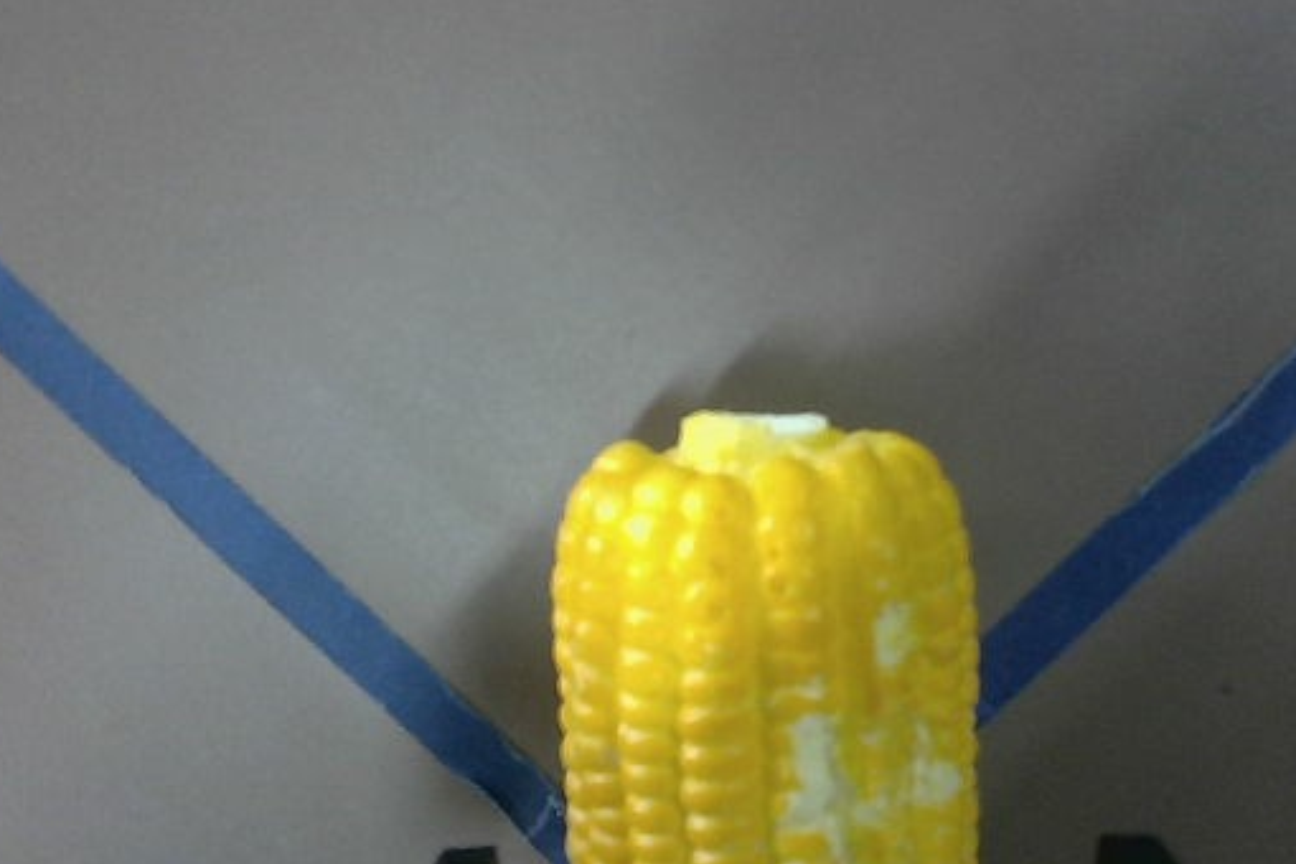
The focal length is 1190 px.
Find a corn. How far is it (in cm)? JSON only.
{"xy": [763, 593], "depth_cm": 13.3}
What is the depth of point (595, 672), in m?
0.14
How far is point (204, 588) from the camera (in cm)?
19.0
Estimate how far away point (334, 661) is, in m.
0.19
